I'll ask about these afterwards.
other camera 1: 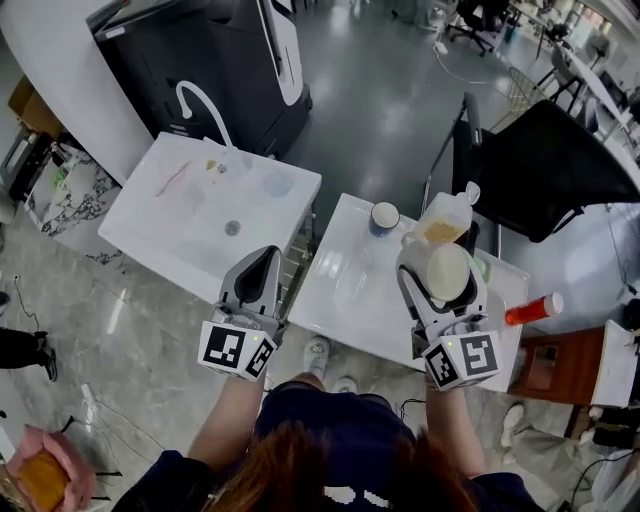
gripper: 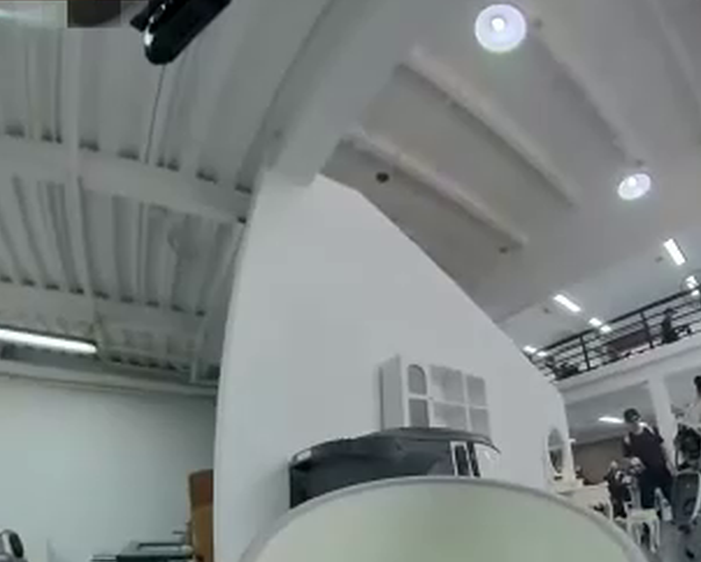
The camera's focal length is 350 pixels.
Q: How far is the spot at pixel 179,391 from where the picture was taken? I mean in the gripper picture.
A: 4.6 meters
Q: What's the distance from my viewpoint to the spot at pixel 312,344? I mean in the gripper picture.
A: 1.6 meters
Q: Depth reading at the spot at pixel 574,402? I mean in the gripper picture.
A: 5.5 meters
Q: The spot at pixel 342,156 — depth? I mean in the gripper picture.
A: 6.6 meters
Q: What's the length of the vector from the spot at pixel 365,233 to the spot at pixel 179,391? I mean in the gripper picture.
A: 3.3 meters
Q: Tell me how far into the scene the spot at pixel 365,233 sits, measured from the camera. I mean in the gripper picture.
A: 3.4 meters
